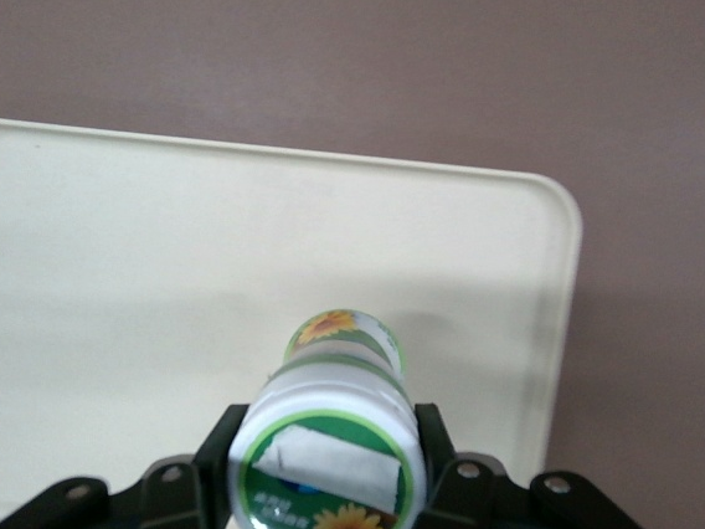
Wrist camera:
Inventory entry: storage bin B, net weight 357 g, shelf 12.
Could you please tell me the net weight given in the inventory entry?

357 g

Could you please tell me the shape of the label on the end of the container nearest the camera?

Round, like a circle

Let me know the depth of the surface at (155, 441). In centimeters, please. Answer in a sentence.

Seen from the camera, the surface at (155, 441) lies at a depth of 31.9 cm.

Depth ordering question: the tray at (111, 244) in front of the green gum at (330, 436) relative to the camera?

no

Which object, the surface at (587, 515) or the surface at (665, 29), has more distance to the camera? Answer in a sentence.

Measured from the camera, the farther of the surface at (587, 515) and the surface at (665, 29) is the surface at (665, 29).

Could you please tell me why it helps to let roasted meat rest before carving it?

Resting helps the meat hold on to more of its juices when it is cut.

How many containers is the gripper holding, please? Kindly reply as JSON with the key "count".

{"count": 1}

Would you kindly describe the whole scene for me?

A black gripper is holding a white container with green labels that show yellow flowers. Behind it is a large off-white tray-like surface with a raised rim and a rounded corner. Beyond that is a plain brownish surface.

